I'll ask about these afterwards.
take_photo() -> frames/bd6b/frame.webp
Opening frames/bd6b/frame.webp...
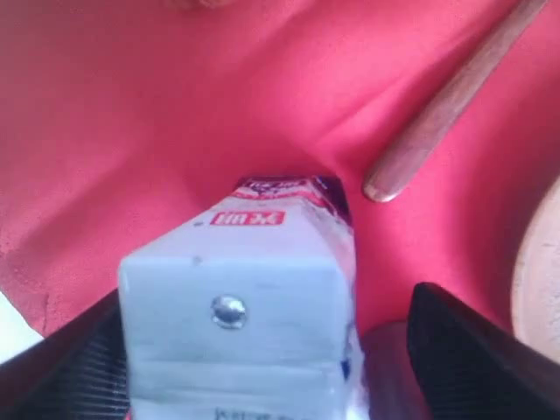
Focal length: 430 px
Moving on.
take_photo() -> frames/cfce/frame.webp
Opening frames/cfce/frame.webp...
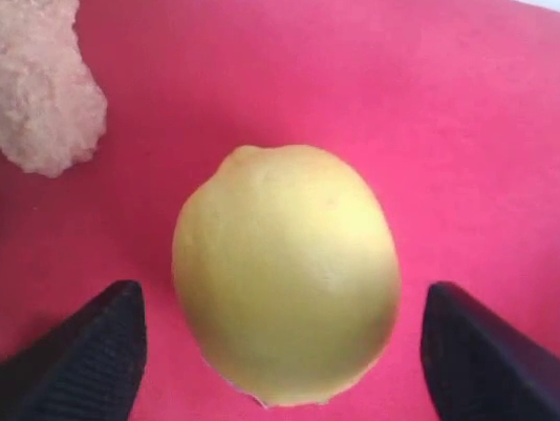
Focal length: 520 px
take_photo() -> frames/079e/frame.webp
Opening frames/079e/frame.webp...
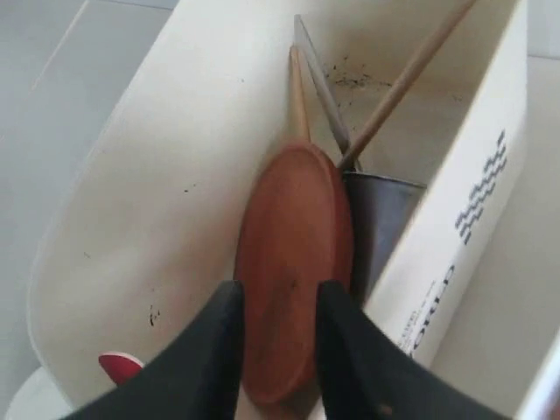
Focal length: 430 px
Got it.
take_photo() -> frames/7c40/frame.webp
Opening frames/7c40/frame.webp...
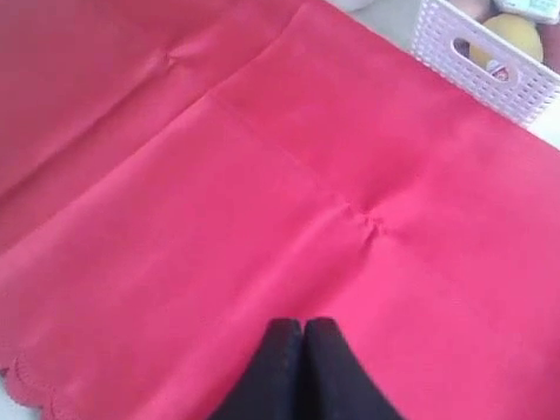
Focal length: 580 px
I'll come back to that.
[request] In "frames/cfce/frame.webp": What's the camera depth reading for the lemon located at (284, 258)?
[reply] 109 mm.
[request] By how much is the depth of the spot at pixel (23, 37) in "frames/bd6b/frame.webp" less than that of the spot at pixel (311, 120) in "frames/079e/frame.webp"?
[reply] 153 mm.
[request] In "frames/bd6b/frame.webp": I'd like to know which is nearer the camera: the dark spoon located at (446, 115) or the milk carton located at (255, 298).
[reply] The milk carton.
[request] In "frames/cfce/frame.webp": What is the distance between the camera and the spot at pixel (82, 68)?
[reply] 149 mm.
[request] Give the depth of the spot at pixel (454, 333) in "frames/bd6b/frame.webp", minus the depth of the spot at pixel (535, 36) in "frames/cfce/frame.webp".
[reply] -48 mm.
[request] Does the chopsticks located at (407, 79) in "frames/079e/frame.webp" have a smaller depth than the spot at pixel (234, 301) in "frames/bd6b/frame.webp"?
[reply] No.
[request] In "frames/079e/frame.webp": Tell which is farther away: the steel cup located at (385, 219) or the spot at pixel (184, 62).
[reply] The spot at pixel (184, 62).
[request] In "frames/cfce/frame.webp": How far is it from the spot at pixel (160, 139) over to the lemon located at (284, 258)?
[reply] 70 mm.
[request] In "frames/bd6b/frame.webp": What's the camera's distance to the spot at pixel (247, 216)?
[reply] 103 mm.
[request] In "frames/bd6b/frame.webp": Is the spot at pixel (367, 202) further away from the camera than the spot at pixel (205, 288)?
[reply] Yes.
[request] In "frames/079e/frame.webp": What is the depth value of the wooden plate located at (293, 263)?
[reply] 233 mm.
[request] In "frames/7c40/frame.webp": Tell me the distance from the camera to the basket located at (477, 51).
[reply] 448 mm.
